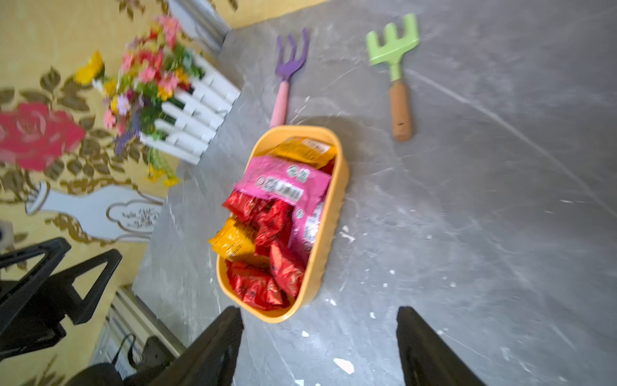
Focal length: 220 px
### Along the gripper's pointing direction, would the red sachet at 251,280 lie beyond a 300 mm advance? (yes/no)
No

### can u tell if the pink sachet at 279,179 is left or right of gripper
left

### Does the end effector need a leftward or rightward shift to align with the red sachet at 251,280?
left

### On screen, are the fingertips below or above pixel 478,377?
Above

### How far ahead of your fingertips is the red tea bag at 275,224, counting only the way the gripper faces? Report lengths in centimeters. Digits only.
18.8

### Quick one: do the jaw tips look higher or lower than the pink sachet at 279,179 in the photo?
Lower

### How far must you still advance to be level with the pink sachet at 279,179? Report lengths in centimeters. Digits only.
19.8

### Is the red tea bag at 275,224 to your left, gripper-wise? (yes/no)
Yes

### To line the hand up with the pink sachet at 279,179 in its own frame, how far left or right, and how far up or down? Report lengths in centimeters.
left 4.6, down 2.2

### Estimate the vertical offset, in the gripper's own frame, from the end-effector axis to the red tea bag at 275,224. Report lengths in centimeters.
down 8.1

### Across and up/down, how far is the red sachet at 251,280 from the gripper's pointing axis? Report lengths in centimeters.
left 8.1, down 13.0

